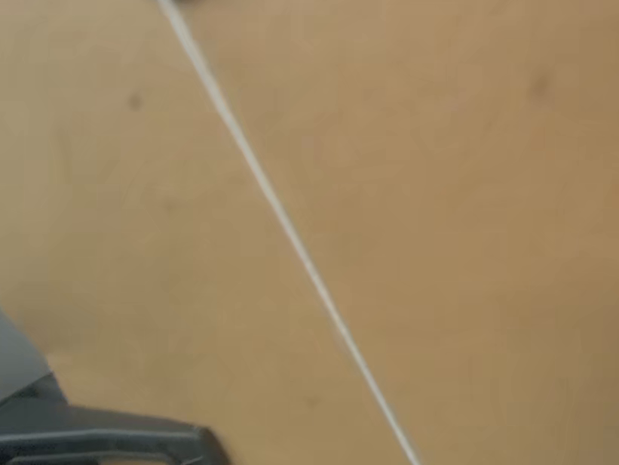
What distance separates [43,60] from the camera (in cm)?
12.4

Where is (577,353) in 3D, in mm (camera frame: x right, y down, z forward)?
(49, 21, 85)

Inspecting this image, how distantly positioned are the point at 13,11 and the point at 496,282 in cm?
11.4

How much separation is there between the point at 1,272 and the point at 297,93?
0.378 feet

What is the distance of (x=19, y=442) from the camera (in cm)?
16.8

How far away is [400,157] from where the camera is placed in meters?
0.090

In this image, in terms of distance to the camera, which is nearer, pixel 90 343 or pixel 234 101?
pixel 234 101

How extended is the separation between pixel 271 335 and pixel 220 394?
0.029 metres

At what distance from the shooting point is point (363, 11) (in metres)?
0.084

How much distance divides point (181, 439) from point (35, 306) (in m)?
0.057

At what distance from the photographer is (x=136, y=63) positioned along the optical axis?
11.2cm

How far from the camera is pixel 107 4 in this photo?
110 mm

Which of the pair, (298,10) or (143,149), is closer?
(298,10)

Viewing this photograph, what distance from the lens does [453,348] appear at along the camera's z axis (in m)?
0.098

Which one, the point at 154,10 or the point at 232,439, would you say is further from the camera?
the point at 232,439

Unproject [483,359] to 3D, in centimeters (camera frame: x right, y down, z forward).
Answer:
(3.5, 2.4, 9.5)

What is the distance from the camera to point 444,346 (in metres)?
0.099

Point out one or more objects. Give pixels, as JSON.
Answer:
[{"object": "thin white string", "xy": [296, 245]}]
